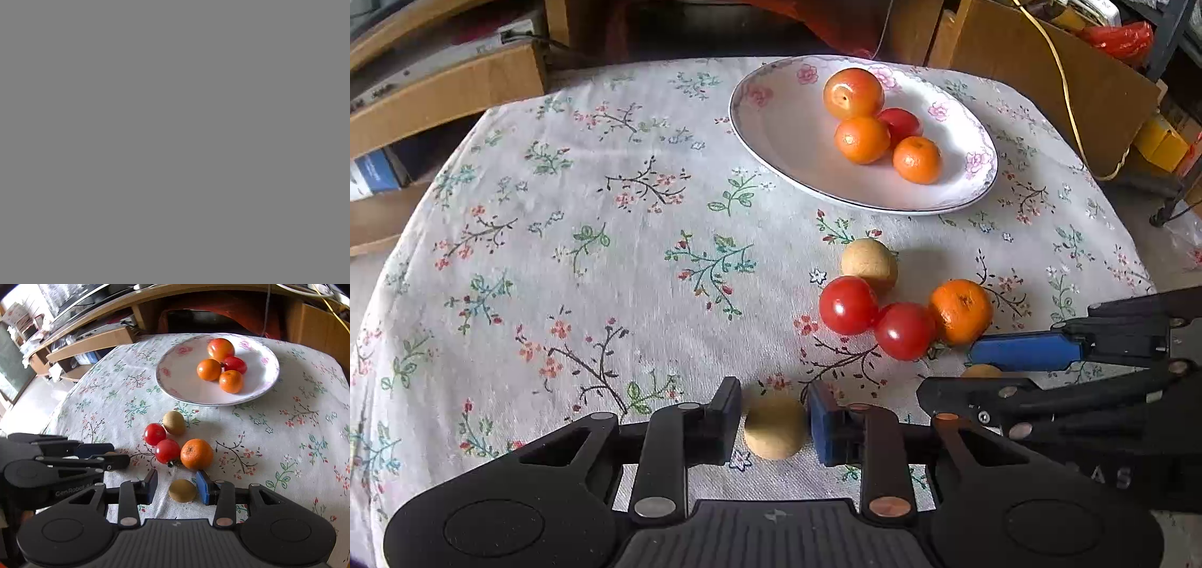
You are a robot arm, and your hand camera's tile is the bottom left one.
Prompt: Checking: how far is the white floral plate at (x=186, y=380) from my camera right now?
Response: about 23.4 centimeters

Prompt: Checking: how far is the mandarin at (x=197, y=454) from my camera right now?
Response: about 15.2 centimeters

Prompt: Checking: how far is point (x=310, y=406) from my camera right now?
Response: about 15.9 centimeters

